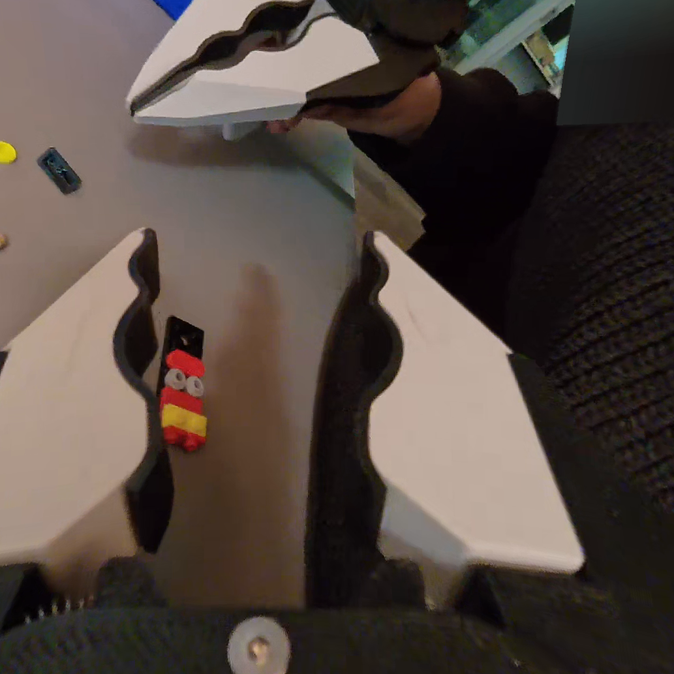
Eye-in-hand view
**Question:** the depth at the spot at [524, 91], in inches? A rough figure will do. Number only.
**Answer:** 160

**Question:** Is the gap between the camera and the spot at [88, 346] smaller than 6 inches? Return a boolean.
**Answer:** True

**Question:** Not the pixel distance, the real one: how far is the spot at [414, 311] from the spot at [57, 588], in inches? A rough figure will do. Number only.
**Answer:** 3

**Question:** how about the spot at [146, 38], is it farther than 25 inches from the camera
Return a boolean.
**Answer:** False

